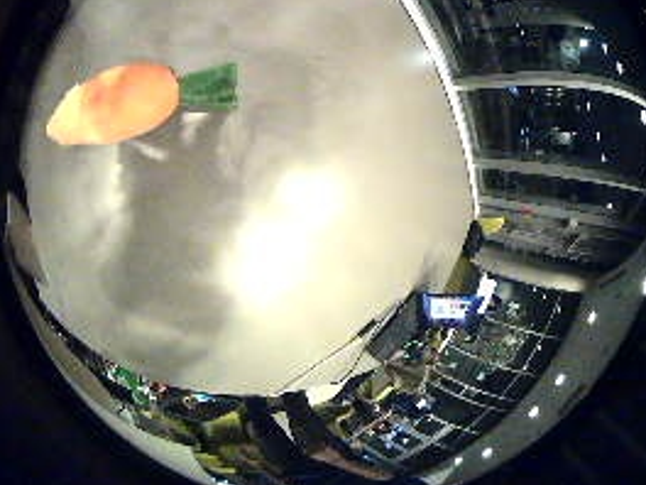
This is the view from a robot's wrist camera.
> i need the depth for the table seen at column 282, row 236
Reply in plain English.
Roughly 247mm from the viewpoint.
> Could you tell me how far apart point column 478, row 246 and point column 272, row 67 really are? Reply in plain English.
Best guess: 2472mm.
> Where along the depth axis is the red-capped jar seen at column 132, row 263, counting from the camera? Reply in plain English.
I don't see the red-capped jar anywhere in the frame.
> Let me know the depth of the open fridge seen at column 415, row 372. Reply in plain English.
I can't tell, because I don't see any open fridge.
